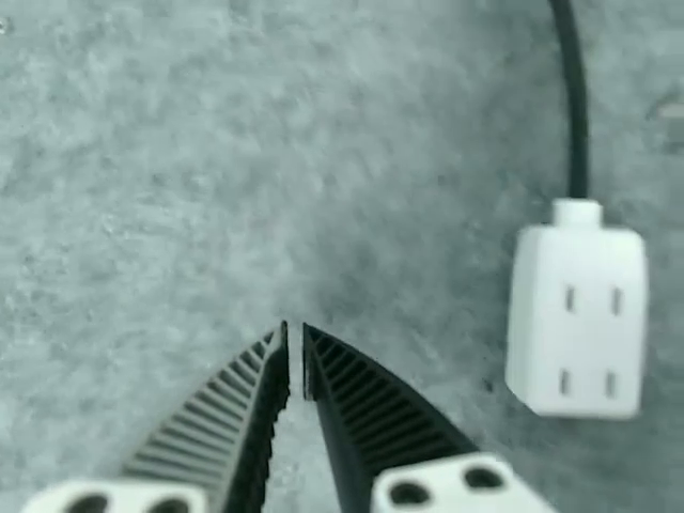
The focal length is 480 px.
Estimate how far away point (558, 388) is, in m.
0.125
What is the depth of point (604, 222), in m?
0.143
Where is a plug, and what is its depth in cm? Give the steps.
Location: (578, 310)
Edges: (572, 416), (585, 199)
Apparent span = √((585 - 572)² + (416 - 199)²) = 217 px
Physical span ≈ 5.7 cm
Depth = focal length · physical span / apparent span = 480 · 5.7 / 217 = 12.6 cm
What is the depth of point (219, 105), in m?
0.147
